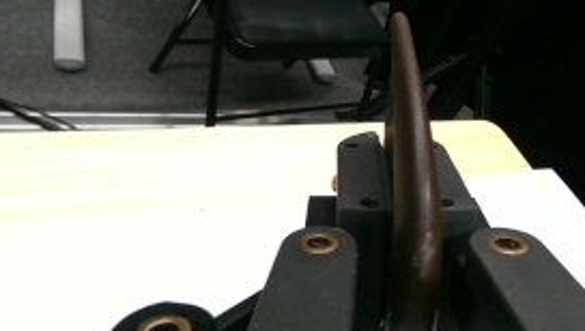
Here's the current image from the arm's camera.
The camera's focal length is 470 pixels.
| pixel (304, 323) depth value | 5.9 centimeters |
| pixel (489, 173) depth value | 46.2 centimeters |
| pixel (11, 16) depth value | 136.7 centimeters |
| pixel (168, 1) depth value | 162.9 centimeters |
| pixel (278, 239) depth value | 34.3 centimeters |
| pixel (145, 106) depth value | 128.2 centimeters |
